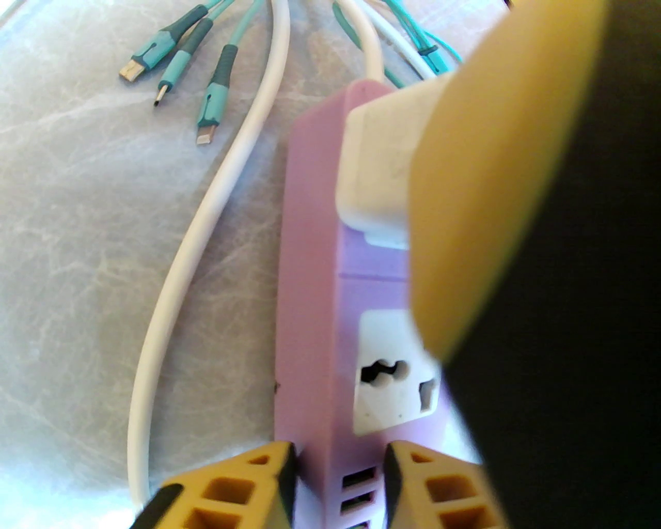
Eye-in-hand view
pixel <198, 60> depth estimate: 10 cm.
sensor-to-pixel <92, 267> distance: 8 cm.
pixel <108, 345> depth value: 8 cm.
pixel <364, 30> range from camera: 11 cm.
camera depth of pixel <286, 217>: 10 cm.
